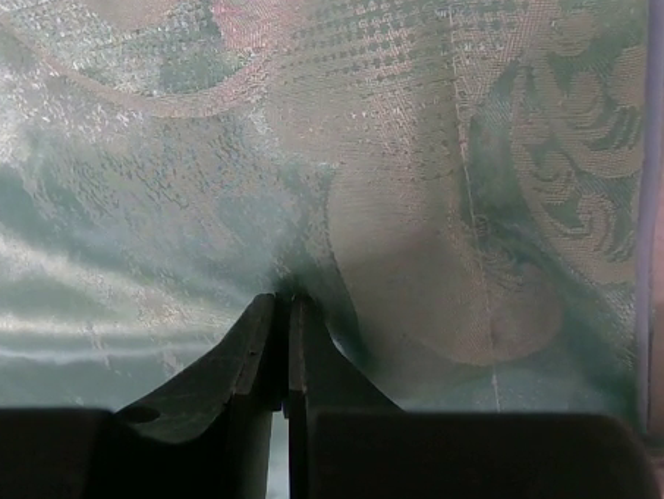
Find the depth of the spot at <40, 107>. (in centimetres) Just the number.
14.2
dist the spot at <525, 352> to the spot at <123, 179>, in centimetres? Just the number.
10.4
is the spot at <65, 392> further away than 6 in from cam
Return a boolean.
true
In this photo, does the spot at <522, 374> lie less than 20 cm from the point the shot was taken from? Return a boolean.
true
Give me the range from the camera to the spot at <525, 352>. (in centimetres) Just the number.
12.6
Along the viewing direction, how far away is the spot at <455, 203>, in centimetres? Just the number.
11.4
